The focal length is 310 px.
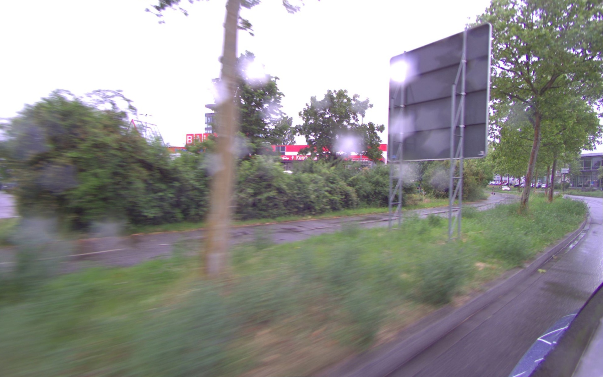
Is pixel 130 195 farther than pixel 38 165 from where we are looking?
Yes

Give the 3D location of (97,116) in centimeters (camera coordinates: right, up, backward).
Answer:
(-547, 181, -853)

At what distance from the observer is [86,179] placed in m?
7.85

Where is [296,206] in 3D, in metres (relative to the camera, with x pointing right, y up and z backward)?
(-0.05, -0.91, -13.40)

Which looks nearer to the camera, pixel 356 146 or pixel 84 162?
pixel 84 162

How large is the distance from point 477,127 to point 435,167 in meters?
23.0

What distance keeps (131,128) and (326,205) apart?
8128 mm

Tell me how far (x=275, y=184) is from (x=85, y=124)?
261 inches

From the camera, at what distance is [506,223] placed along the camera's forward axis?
9.96 metres

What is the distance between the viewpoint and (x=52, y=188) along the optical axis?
26.2 feet

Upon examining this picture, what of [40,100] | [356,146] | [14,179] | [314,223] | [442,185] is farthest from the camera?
[442,185]

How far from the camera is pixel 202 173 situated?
11.0 metres

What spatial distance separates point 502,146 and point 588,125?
23.5 feet

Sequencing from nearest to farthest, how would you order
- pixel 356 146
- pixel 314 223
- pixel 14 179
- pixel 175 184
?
pixel 14 179
pixel 175 184
pixel 314 223
pixel 356 146

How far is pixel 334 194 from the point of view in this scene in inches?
599

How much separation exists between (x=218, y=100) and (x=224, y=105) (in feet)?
0.30

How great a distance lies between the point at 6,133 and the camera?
742 centimetres

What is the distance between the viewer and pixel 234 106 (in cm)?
371

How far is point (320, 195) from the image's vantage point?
14.4m

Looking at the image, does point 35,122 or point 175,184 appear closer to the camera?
point 35,122

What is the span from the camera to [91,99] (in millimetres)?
9458

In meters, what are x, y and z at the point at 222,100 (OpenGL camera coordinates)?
(-0.87, 0.95, -3.64)

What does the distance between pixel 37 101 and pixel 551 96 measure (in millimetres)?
17931
